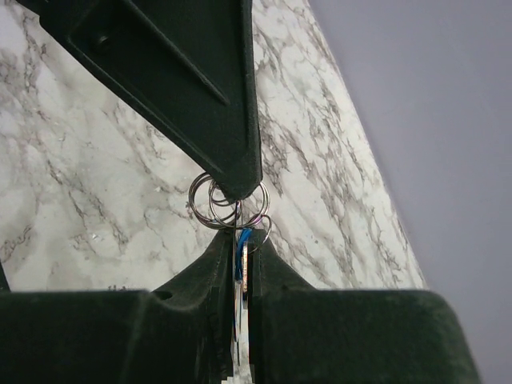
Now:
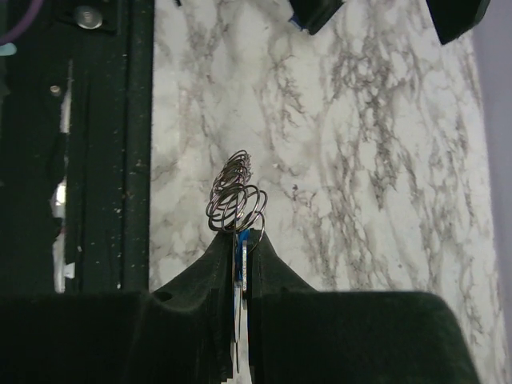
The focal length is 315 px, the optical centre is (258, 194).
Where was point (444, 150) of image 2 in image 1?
[320, 118]
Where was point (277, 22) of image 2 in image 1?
hidden
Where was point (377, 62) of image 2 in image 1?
hidden
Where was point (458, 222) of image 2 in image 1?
[352, 181]
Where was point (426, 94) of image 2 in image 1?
[287, 70]
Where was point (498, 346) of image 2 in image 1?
[413, 274]
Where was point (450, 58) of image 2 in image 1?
[298, 32]
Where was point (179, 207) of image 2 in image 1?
[54, 279]
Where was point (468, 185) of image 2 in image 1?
[349, 144]
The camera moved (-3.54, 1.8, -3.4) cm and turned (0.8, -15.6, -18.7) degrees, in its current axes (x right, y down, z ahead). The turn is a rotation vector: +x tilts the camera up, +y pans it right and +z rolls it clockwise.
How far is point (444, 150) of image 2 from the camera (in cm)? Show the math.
Same point in image 1: (320, 118)
Lens distortion: small
Without the rotation = (320, 118) rotated by (-0.8, 15.6, 18.7) degrees = (439, 156)
Disparity in y = 156 - 150 = 6 px, too small to triangulate
Depth by eye ~ 63.1 cm
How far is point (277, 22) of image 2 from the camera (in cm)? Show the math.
Same point in image 1: hidden, so can't triangulate
Depth by eye ~ 49.9 cm
